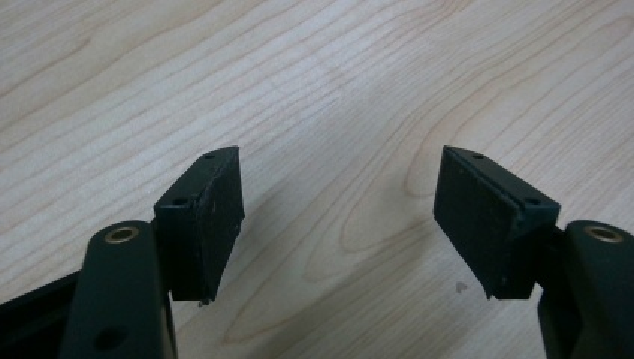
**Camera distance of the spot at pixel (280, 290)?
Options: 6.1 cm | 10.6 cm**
10.6 cm

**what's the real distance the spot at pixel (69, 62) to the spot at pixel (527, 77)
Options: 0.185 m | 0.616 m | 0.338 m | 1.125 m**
0.185 m

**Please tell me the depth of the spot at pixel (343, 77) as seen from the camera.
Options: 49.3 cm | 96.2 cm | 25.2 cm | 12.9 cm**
12.9 cm

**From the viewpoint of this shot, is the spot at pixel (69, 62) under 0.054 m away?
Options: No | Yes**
No

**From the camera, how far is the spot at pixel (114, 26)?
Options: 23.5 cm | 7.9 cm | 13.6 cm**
13.6 cm

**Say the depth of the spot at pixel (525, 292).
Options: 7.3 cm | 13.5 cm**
7.3 cm

